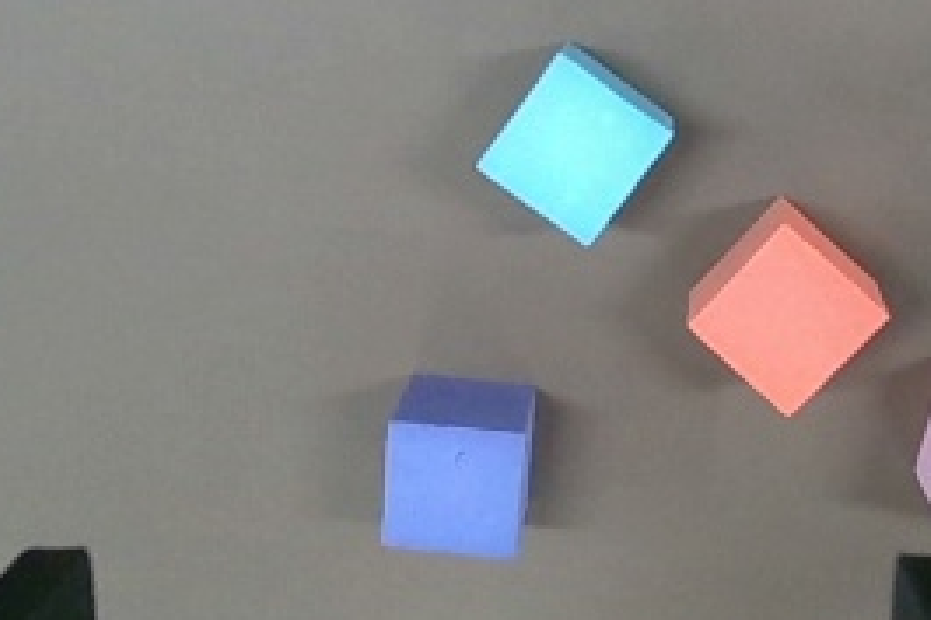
Suppose the blue block @ (586, 138) is moved to where the orange block @ (789, 306) now sits. Which way does it go in the image, right or left?
=> right
Tapping the blue block @ (586, 138) on its left side as the camera sees it: will that move the blue block @ (586, 138) away from the orange block @ (789, 306)?
=> no
Which of the blue block @ (586, 138) or the orange block @ (789, 306) survives longer if the picture is cropped downward from its top?
=> the orange block
